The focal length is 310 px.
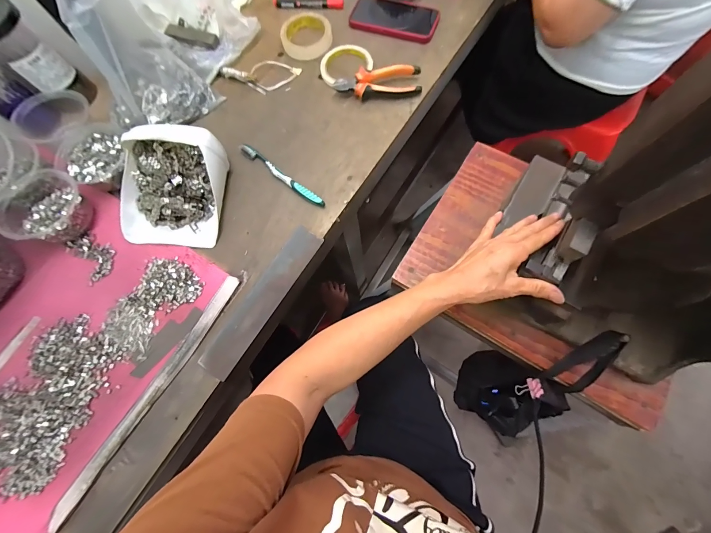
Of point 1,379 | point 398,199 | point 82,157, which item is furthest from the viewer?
point 398,199

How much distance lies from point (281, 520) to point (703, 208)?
364 millimetres

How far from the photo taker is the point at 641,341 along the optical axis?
1.338ft

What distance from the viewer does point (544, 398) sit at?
1.514ft

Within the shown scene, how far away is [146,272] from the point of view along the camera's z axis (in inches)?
18.37

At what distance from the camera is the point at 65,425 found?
0.411 m

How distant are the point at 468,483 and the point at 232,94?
79.4 cm

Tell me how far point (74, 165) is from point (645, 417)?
91.9cm

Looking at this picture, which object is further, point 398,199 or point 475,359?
point 398,199

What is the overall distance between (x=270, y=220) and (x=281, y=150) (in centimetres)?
13.1

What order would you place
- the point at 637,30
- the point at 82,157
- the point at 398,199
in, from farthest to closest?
the point at 398,199, the point at 637,30, the point at 82,157

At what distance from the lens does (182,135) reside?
1.448 feet

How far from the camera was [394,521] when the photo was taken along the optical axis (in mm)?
282

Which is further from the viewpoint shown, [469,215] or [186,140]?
[469,215]

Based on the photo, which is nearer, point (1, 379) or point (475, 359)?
point (1, 379)

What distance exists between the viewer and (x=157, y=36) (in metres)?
0.583

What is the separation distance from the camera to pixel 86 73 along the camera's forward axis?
58.3cm

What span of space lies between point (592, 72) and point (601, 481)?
44.50 inches

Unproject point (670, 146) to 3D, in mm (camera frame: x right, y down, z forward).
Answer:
(218, -84, 212)

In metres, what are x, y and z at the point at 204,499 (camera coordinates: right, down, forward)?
(-0.107, 0.165, 0.216)

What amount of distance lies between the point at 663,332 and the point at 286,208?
1.805 ft

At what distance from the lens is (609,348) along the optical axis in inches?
16.02

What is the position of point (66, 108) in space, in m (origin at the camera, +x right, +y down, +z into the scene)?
(-0.544, -0.298, 0.576)
